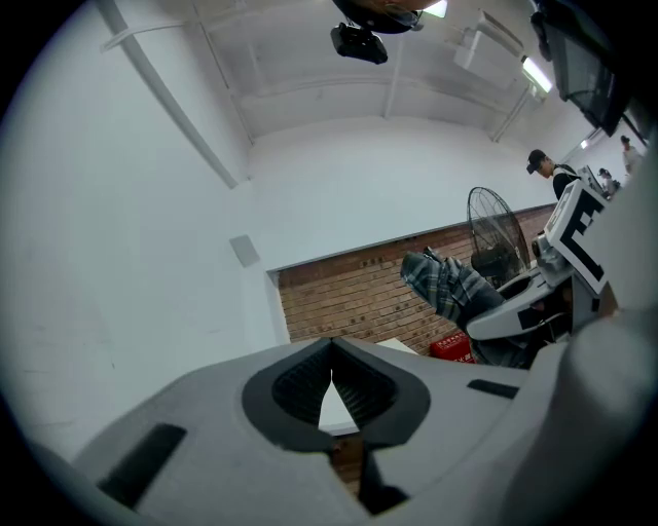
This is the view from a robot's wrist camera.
(1) What distance separates the umbrella at column 451, row 289 from the camera?
Options: 145 mm | 232 mm
Solution: 145 mm
(2) What distance separates pixel column 236, row 199 from the camera?
Options: 1056 mm | 365 mm | 741 mm | 520 mm
Solution: 1056 mm
(3) What distance separates pixel column 230, row 211 from the camera?
Options: 1832 mm | 1025 mm
Solution: 1025 mm
(4) What distance separates pixel column 329, row 175 from the camera?
Options: 1289 mm | 617 mm | 295 mm | 141 mm
Solution: 1289 mm
(5) What distance separates pixel column 340, row 346 from the camera?
Options: 49 mm | 91 mm
Solution: 91 mm
(6) What distance separates pixel column 255, row 215 from the camera?
Options: 1176 mm | 673 mm
Solution: 1176 mm
